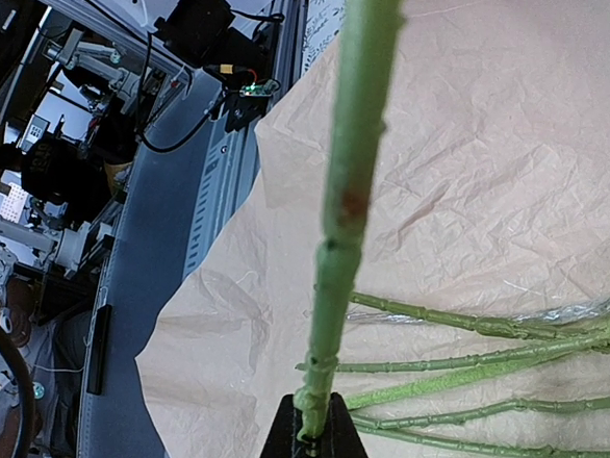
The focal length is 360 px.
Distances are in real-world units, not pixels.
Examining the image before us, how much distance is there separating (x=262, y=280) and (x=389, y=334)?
0.116m

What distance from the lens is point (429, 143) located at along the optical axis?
0.602ft

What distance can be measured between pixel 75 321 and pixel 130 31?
74.4cm

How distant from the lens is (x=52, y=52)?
64.8 cm

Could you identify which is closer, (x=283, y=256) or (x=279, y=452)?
(x=279, y=452)

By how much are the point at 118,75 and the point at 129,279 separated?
960 mm

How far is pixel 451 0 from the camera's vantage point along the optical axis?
0.191 m

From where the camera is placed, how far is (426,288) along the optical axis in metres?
0.173

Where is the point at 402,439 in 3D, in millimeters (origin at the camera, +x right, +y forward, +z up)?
(48, 152, -105)

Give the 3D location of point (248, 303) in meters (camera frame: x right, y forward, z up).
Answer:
(-0.043, 0.264, -0.056)

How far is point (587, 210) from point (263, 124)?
215 millimetres

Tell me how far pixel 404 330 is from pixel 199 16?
1.281 ft

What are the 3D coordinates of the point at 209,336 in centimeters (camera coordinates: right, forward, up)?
(-7.6, 26.9, -8.6)

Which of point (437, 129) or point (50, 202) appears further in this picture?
point (50, 202)

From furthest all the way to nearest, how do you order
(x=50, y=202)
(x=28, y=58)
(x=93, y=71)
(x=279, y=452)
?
1. (x=50, y=202)
2. (x=93, y=71)
3. (x=28, y=58)
4. (x=279, y=452)

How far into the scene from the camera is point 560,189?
134 mm

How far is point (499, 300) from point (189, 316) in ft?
0.755

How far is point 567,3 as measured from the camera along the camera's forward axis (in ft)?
0.467

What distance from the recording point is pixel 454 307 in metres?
0.159

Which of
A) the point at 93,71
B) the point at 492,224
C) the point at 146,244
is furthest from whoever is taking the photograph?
the point at 93,71

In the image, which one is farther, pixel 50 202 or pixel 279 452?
pixel 50 202

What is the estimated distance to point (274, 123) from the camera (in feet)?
0.812

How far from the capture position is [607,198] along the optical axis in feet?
0.387
